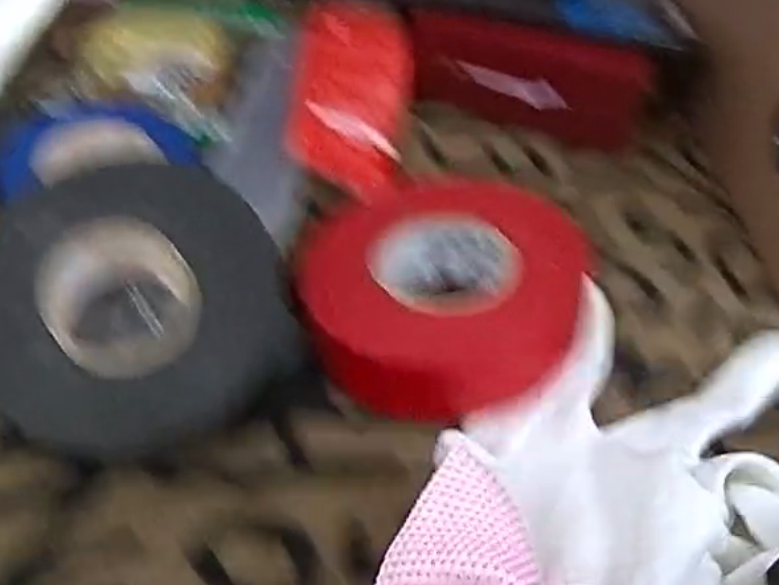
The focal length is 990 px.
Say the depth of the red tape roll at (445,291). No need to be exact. 25 cm
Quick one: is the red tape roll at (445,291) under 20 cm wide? Yes
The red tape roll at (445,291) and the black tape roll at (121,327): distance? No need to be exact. 8 cm
